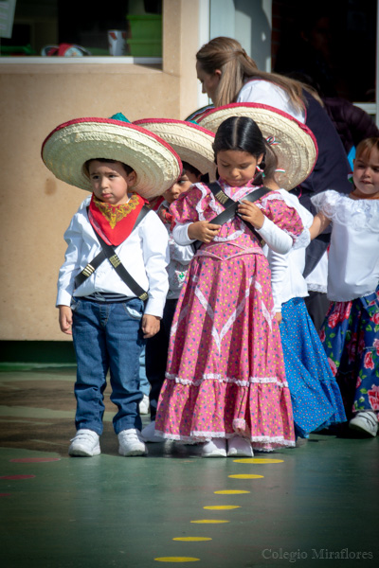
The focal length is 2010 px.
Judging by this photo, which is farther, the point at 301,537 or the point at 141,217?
the point at 141,217

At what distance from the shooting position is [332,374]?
10.3 metres

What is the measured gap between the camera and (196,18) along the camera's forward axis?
1580 cm

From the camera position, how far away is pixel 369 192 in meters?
10.8

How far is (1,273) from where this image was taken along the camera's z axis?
1624 centimetres

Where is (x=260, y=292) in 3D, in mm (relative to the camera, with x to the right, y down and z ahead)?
(323, 41, 9200)

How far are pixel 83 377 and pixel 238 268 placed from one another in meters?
0.87

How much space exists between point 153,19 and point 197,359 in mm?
7412

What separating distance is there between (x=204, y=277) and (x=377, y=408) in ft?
5.67

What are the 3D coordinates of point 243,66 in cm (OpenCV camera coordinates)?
(30, -122, 1127)

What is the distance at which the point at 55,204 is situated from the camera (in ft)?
52.9

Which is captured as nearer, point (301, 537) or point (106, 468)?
point (301, 537)

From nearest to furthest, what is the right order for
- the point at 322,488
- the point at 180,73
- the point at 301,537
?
the point at 301,537 < the point at 322,488 < the point at 180,73

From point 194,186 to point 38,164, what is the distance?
6.69 metres

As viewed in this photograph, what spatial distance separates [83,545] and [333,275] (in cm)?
488

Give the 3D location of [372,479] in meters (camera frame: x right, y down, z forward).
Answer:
(0.74, 0.79, 8.16)

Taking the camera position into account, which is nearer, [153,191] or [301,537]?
[301,537]

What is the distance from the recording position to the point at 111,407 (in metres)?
12.3

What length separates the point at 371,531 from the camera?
6.53m

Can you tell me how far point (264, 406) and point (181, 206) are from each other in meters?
1.12

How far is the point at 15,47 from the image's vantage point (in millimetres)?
16549

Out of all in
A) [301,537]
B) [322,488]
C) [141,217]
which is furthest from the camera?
[141,217]

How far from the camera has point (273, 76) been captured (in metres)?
11.1
